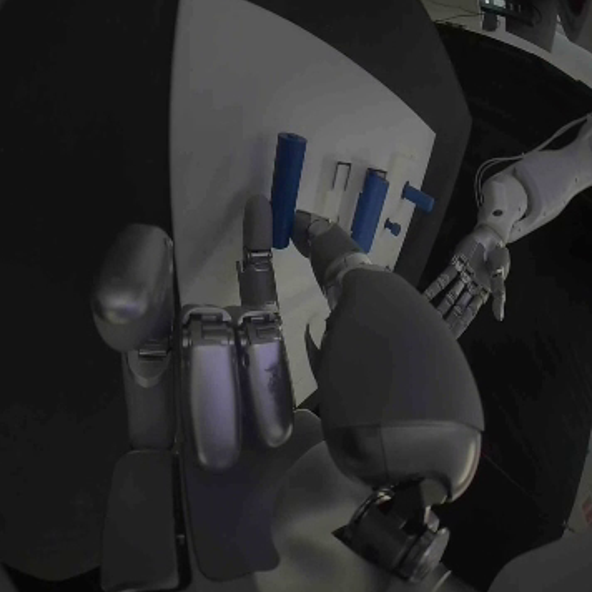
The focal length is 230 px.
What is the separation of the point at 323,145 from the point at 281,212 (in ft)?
0.210

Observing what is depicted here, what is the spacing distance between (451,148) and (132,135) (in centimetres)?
60.2

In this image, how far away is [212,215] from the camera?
0.410 feet

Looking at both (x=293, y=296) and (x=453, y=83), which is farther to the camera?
(x=453, y=83)

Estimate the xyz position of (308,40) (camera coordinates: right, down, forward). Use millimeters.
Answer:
(8, -132, 108)

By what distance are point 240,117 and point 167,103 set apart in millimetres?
41

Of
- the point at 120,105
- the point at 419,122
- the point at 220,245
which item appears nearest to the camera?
the point at 120,105

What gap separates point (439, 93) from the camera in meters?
0.261

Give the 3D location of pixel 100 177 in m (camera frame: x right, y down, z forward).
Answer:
(-0.095, -0.045, 0.078)

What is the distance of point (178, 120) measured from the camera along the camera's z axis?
88 millimetres

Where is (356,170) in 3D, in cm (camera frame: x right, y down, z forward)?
(5.2, -8.6, 17.5)

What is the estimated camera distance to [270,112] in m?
0.118

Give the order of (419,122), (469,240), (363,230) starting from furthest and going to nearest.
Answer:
(469,240) > (419,122) > (363,230)

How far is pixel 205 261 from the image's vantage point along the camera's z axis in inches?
5.36

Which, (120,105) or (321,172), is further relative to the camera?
(321,172)

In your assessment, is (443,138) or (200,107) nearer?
(200,107)

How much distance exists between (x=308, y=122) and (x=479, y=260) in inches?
14.46

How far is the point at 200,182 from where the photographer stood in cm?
11.1

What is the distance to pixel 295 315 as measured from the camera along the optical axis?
21.3cm

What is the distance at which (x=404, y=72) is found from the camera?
0.598 feet

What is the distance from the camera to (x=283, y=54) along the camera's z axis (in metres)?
0.103

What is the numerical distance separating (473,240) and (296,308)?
1.172 ft

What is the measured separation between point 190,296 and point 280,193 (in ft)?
0.261
